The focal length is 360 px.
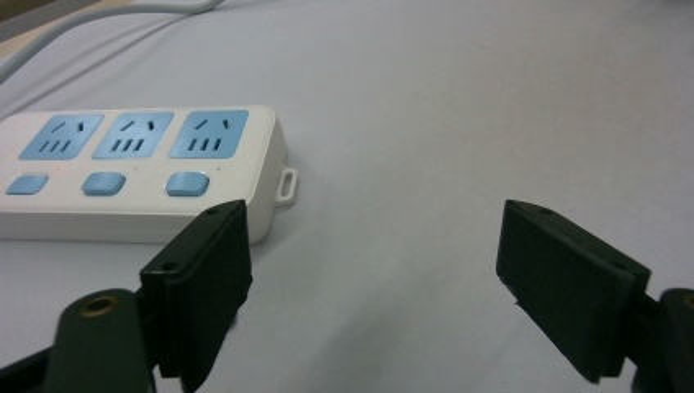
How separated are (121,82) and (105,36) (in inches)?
3.31

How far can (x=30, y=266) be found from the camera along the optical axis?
0.586ft

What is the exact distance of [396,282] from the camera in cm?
15.7

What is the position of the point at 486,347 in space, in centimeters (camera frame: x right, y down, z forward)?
(5.5, 5.9, 13.8)

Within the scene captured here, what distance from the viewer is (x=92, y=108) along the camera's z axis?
254 mm

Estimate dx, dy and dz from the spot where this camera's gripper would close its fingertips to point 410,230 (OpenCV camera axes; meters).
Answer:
(0.021, 0.009, 0.058)

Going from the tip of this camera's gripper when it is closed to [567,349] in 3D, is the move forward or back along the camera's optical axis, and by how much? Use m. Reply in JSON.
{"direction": "back", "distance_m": 0.039}

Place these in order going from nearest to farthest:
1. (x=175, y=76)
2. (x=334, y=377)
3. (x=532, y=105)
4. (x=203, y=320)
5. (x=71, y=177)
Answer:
1. (x=203, y=320)
2. (x=334, y=377)
3. (x=71, y=177)
4. (x=532, y=105)
5. (x=175, y=76)

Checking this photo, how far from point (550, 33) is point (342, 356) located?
0.871 ft

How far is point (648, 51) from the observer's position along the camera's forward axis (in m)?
0.237

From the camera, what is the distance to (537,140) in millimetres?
198

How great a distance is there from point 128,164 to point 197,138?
3.5cm

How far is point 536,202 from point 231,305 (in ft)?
0.500

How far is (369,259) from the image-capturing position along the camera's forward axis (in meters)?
0.165

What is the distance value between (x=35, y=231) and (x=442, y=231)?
203 mm

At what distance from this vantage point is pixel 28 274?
0.176 m

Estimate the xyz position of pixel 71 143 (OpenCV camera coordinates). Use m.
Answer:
(-0.145, -0.028, 0.185)

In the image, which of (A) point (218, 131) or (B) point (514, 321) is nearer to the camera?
(B) point (514, 321)

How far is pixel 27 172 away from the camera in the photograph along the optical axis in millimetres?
176

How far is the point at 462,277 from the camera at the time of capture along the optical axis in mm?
156

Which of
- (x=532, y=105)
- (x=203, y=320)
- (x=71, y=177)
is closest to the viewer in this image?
(x=203, y=320)

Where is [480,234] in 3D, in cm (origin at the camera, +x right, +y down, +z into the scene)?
(6.3, 1.8, 16.7)

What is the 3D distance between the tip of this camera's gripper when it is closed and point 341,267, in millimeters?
57

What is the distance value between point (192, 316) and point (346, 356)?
0.089 m

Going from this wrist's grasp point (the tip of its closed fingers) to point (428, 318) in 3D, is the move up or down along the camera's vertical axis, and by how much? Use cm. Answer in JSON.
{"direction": "down", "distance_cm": 4.3}

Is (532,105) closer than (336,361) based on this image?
No

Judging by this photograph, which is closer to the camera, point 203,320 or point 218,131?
point 203,320
